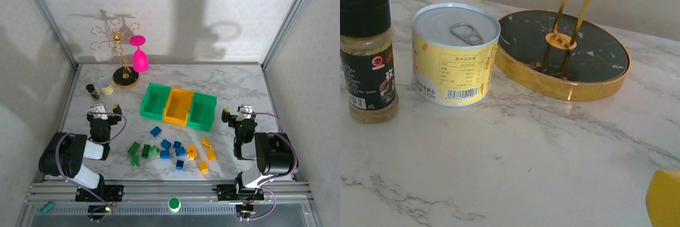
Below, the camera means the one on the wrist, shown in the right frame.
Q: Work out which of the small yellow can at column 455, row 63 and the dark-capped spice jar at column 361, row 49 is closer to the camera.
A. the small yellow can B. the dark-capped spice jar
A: B
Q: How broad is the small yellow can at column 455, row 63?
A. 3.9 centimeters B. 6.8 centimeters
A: B
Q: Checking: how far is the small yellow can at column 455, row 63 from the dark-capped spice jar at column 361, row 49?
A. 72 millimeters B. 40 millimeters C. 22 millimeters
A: A
